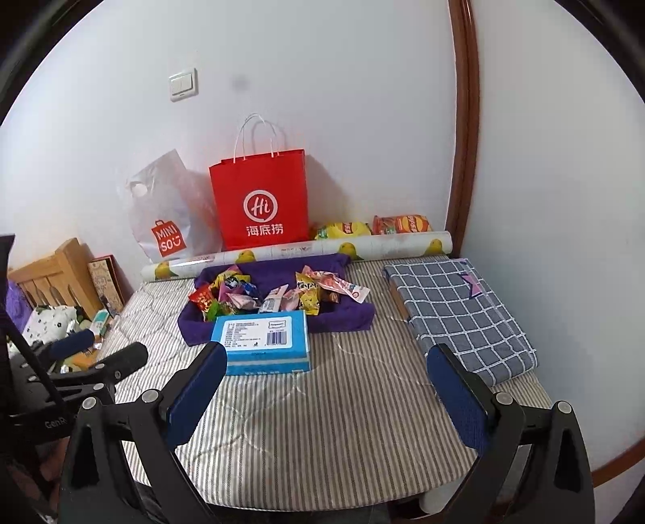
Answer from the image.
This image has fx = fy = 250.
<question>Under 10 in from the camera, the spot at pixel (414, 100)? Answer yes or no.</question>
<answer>No</answer>
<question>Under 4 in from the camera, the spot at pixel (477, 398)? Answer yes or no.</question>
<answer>Yes</answer>
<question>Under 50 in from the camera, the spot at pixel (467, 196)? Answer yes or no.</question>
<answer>Yes</answer>
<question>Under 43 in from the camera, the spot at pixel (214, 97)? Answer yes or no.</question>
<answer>Yes</answer>
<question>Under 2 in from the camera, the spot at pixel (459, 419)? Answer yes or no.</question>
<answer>No</answer>
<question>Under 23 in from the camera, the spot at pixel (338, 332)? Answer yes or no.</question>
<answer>Yes</answer>
